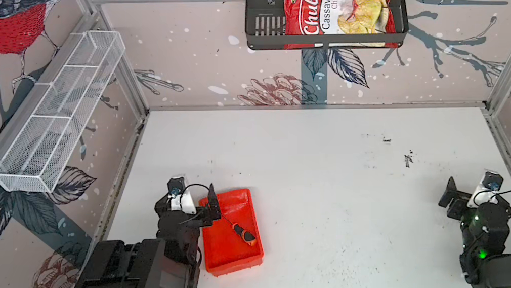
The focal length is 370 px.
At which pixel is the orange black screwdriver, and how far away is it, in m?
(248, 237), 0.905 m
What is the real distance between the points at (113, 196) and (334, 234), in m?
0.656
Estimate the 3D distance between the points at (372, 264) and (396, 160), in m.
0.335
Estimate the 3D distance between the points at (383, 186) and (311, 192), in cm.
20.1
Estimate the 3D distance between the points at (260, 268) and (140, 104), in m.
0.700
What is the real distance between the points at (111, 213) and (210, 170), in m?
0.300
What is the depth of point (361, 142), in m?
1.140
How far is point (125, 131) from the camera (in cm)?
118.7
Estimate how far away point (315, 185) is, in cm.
103.5
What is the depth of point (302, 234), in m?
0.948
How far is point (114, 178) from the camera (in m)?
1.112
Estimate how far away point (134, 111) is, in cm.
124.7
